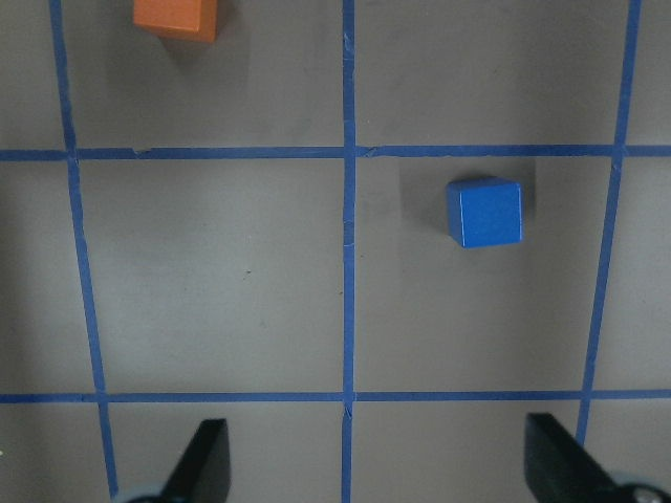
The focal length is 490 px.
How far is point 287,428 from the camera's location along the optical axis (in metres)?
0.497

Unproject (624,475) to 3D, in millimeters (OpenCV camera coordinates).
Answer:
(305, 235, 512)

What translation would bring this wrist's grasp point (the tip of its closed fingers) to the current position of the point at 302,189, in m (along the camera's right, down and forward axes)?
(-0.043, -0.115, 0.276)

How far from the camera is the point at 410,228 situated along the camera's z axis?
1.463 ft

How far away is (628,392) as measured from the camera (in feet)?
1.600

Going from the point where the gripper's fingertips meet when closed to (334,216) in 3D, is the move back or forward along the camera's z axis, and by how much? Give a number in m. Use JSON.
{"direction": "forward", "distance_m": 0.283}

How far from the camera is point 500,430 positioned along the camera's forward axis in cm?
49.8

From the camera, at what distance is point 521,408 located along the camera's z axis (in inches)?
19.38

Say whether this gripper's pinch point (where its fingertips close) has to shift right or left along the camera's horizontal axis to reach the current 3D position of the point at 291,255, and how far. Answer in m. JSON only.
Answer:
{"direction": "left", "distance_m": 0.054}

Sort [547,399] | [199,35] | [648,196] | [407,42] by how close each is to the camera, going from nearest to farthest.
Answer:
[199,35]
[407,42]
[648,196]
[547,399]

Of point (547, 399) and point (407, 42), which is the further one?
point (547, 399)

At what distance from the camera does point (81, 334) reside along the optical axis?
0.469 meters

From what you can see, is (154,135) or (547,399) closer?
(154,135)

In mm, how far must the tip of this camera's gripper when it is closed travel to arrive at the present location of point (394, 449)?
376

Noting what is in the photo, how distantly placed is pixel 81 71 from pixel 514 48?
14.41 inches

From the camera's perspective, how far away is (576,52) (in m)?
0.409

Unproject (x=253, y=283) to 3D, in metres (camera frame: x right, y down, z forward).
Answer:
(-0.079, 0.029, 0.459)

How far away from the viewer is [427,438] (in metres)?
0.500

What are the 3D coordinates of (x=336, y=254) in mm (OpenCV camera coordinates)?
(-1, 1, 452)

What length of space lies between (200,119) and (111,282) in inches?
6.87

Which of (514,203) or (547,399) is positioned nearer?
(514,203)

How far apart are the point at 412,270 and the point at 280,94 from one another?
197 millimetres

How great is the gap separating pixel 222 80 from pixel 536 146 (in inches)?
10.94

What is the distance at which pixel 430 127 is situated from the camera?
0.424 m

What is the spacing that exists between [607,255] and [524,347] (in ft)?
0.380

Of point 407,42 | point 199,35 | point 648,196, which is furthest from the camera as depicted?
point 648,196

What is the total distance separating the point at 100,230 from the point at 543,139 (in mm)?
406
